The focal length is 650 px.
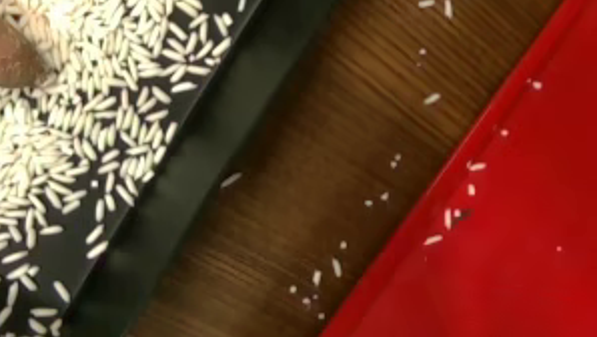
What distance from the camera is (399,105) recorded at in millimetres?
207

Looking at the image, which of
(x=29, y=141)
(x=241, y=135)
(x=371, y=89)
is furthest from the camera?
(x=371, y=89)

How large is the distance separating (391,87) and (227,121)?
6.1 centimetres

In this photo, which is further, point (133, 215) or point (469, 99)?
point (469, 99)

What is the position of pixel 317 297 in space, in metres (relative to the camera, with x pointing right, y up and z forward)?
(0.006, -0.041, 0.213)

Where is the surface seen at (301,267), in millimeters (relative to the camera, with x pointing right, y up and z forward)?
(1, -31, 210)

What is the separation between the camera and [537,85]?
0.701 feet

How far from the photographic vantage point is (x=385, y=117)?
20.7 cm

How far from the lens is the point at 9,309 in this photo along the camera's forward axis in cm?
18.9

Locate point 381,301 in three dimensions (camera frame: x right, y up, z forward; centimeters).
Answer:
(2.8, -4.4, 21.6)

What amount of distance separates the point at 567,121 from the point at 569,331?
0.255ft

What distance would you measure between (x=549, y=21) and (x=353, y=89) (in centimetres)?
7.2

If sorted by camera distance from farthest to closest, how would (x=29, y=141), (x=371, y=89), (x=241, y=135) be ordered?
(x=371, y=89), (x=29, y=141), (x=241, y=135)

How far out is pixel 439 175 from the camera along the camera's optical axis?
0.699 ft

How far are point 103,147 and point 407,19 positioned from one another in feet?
0.327

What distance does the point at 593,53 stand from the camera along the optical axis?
0.710 feet

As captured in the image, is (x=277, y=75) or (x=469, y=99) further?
(x=469, y=99)

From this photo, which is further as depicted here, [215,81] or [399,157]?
[399,157]

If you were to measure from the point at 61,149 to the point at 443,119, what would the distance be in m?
0.117

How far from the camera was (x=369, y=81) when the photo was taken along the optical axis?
0.666 ft

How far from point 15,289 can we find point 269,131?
8.5 centimetres

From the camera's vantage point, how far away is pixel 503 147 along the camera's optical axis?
0.215 m

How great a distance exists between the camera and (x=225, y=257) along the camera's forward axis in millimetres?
204
